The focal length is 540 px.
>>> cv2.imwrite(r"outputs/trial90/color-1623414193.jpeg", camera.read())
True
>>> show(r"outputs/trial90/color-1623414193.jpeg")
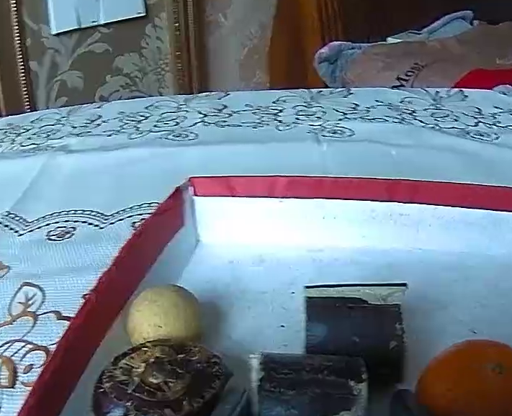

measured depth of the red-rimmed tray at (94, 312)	17.6 centimetres.
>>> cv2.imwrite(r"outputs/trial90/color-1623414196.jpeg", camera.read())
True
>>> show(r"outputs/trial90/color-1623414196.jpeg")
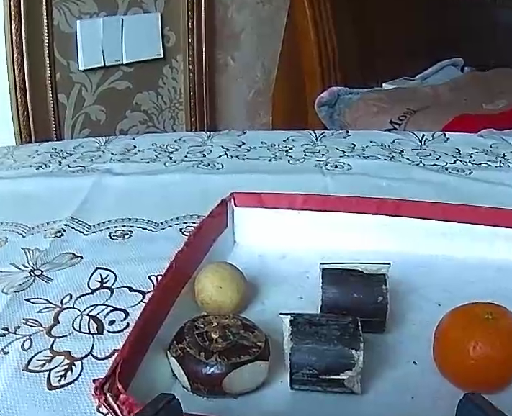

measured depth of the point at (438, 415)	20.3 centimetres.
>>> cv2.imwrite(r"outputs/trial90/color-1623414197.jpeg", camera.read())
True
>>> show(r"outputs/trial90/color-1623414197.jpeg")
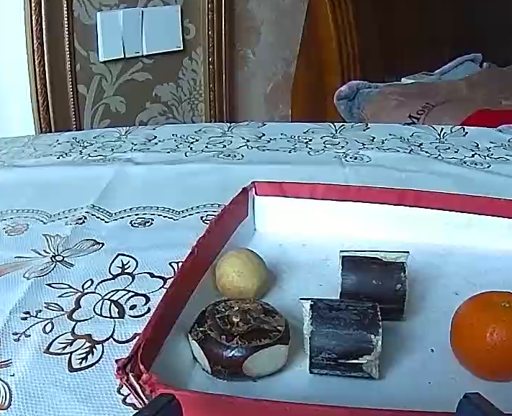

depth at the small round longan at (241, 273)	26.6 centimetres.
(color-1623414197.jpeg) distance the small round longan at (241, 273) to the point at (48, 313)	11.0 centimetres.
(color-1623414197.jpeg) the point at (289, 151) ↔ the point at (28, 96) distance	53.8 centimetres.
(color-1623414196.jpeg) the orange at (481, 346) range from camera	20.3 centimetres.
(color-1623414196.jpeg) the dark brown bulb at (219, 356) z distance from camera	21.2 centimetres.
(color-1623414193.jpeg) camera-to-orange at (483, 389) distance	12.6 centimetres.
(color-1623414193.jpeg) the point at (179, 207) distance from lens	24.4 centimetres.
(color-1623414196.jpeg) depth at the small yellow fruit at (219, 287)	26.1 centimetres.
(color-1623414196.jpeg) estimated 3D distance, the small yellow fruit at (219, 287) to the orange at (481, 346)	12.6 centimetres.
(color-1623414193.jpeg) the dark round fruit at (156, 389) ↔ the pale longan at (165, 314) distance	3.5 centimetres.
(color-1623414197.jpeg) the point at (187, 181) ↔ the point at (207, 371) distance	25.5 centimetres.
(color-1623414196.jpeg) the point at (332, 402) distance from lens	21.5 centimetres.
